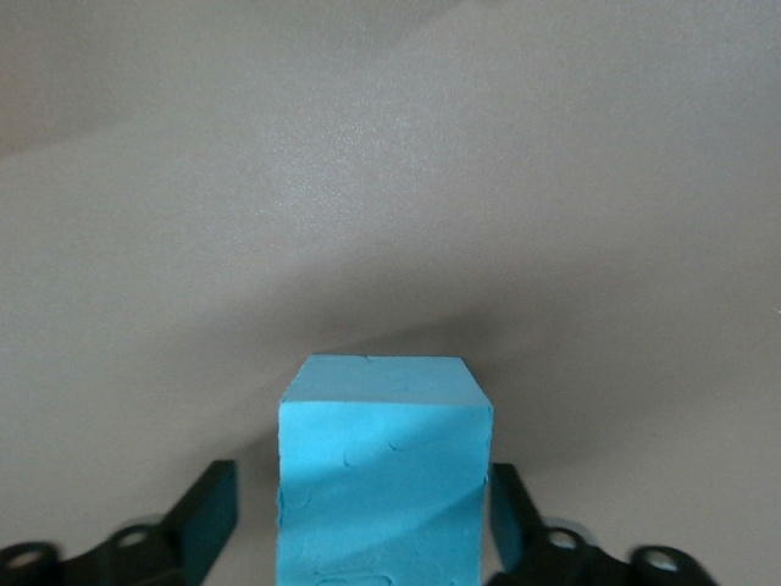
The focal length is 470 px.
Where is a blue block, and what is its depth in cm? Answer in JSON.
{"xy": [386, 434], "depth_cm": 13.1}
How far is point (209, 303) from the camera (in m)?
0.183
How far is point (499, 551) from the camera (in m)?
0.136
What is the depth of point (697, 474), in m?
0.202
